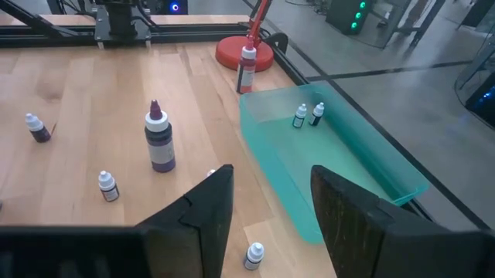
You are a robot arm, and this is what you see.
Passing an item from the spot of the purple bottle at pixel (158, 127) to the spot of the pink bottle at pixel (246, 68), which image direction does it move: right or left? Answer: right
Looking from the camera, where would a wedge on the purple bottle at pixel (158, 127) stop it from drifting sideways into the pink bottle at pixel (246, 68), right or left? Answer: right
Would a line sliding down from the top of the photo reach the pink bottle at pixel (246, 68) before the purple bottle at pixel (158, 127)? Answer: yes
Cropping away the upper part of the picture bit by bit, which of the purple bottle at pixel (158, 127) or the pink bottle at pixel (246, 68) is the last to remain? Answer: the purple bottle
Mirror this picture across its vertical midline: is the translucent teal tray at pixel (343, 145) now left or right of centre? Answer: left
